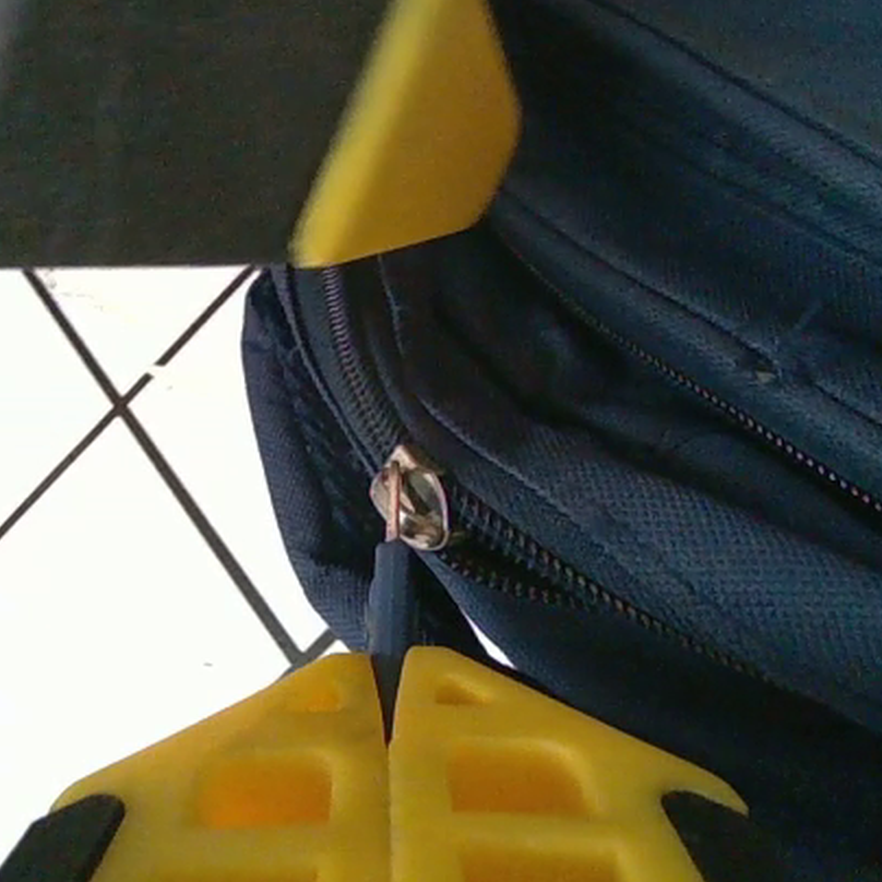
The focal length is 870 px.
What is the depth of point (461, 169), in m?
0.100
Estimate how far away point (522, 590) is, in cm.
12.7
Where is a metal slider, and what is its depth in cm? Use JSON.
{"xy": [409, 501], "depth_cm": 12.2}
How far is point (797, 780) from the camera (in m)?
0.126
